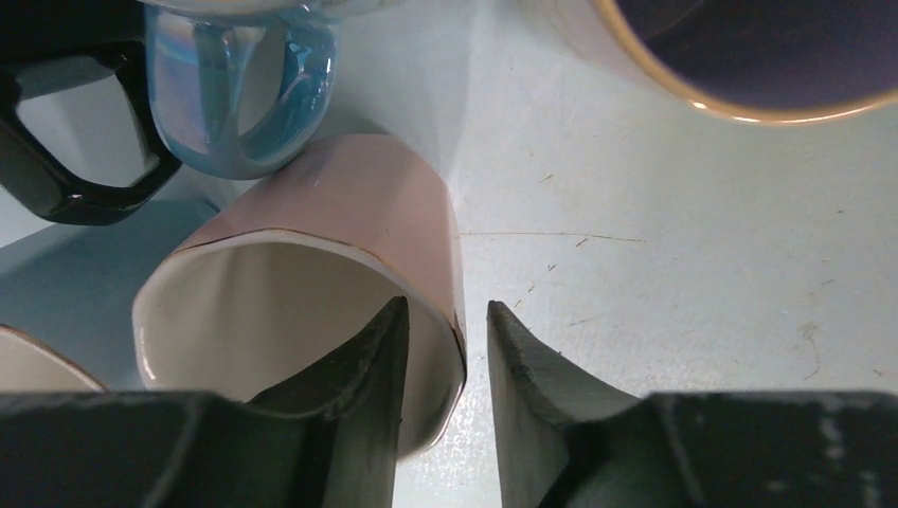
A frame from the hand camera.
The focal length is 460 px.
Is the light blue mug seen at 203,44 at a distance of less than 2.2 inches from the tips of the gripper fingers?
no
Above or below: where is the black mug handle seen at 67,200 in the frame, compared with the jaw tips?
above
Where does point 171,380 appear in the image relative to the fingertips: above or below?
below
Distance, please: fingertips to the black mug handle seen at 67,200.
about 4.1 inches
